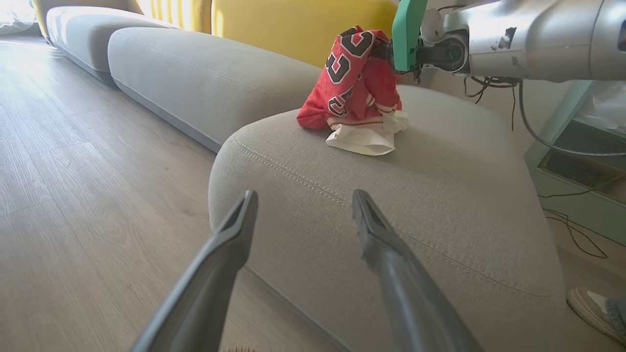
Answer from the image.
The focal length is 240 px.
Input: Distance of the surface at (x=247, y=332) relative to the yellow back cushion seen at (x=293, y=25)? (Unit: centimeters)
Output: 126.0 cm
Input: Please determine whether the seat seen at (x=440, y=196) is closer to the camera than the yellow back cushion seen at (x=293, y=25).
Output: yes
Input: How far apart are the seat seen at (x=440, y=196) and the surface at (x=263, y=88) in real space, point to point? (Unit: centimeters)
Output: 56.3 cm
